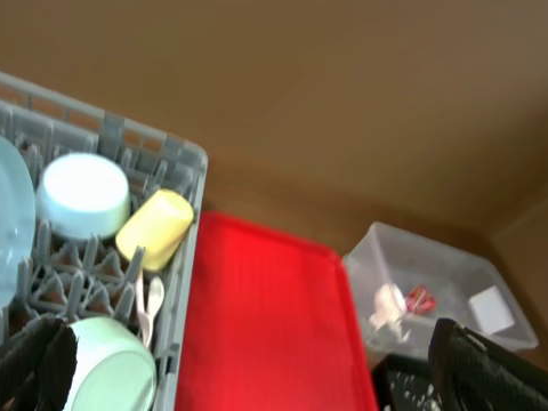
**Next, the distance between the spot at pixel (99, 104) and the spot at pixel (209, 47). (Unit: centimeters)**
23.1 centimeters

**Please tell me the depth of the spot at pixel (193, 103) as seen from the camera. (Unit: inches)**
27.2 inches

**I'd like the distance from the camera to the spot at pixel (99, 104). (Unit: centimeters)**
66.5 centimeters

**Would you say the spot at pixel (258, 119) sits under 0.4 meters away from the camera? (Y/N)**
N

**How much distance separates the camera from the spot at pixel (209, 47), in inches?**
24.4 inches

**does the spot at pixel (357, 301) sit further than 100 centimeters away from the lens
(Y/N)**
N

